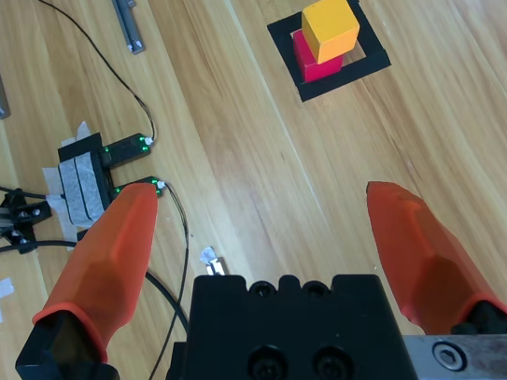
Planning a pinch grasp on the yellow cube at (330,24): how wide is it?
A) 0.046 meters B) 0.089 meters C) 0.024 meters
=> A
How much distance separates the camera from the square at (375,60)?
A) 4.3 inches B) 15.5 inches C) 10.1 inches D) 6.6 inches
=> B
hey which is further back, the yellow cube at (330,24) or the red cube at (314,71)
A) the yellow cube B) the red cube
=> B
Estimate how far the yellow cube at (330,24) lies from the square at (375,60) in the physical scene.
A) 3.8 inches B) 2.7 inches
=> A
